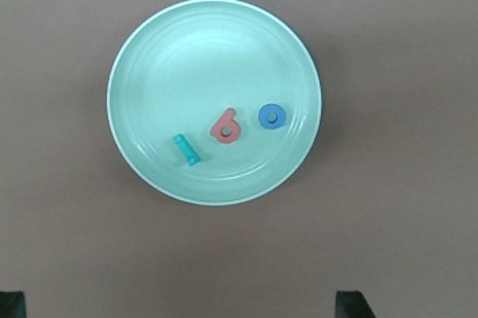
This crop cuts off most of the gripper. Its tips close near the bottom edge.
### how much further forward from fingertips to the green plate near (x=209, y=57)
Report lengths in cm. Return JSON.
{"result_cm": 34.1}

